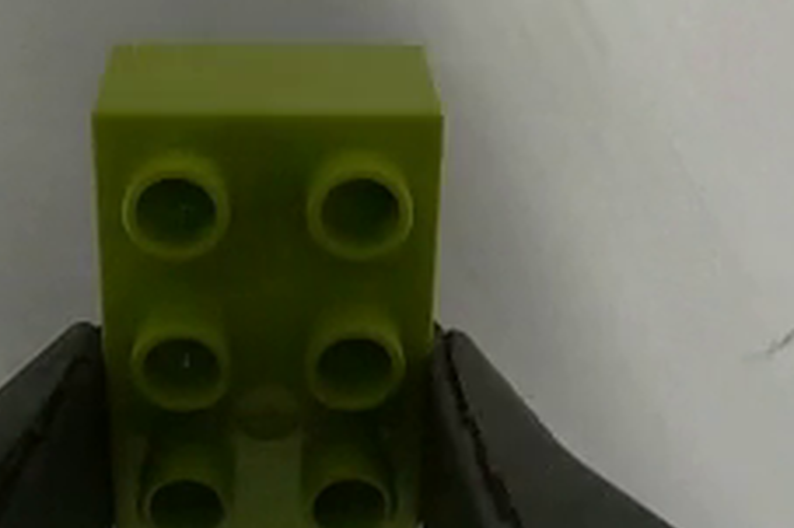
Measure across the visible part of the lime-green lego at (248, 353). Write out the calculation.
Actual size ≈ 3.1 cm
Edge pixels: (106, 353), (428, 353)
Size in pixels = 428 - 106 = 322 px
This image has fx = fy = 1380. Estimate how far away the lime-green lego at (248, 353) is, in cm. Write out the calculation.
Depth = focal length * actual size / size in pixels = 1380 * 3.1 / 322 = 13.3 cm
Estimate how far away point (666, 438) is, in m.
0.206
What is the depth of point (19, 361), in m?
0.198
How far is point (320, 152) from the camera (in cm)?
12.4
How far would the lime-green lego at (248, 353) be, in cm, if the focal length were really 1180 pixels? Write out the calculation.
Depth = focal length * actual size / size in pixels = 1180 * 3.1 / 322 = 11.4 cm
